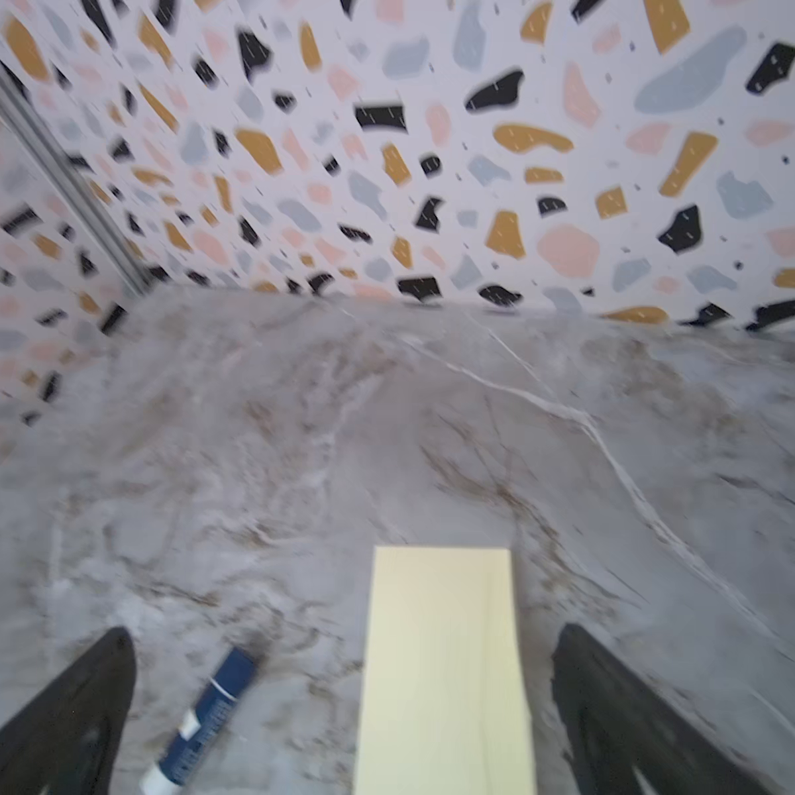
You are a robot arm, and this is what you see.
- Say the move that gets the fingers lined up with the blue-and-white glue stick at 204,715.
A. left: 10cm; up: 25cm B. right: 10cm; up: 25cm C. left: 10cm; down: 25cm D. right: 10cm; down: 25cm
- C
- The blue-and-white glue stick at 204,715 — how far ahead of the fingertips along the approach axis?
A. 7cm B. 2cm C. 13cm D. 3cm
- C
